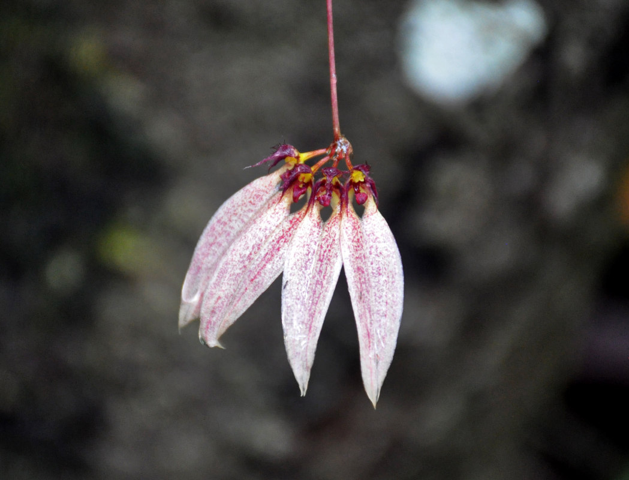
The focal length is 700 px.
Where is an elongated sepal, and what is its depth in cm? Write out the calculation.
Position in the image: (373, 290)
Edge pixels: (369, 192), (375, 405)
Size in pixels = √((375 − 369)² + (405 − 192)²) = 213 px
Physical size ≈ 2.2 cm
Distance = focal length × physical size / size in pixels = 700 × 2.2 / 213 = 7.2 cm
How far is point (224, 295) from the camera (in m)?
0.075
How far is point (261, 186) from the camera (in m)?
0.080
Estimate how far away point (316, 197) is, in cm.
7.8
